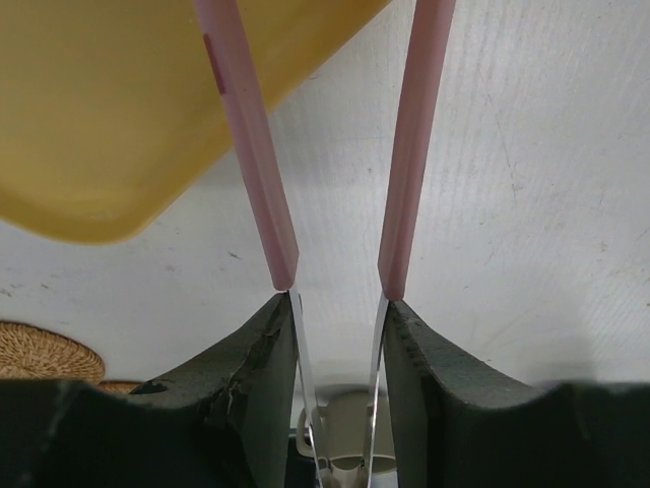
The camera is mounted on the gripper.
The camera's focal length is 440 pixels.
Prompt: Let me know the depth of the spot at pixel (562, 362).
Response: 0.314 metres

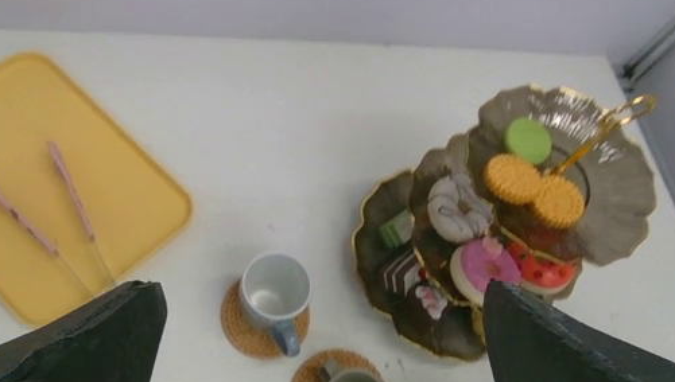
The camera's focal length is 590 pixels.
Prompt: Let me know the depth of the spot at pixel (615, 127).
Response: 0.496 metres

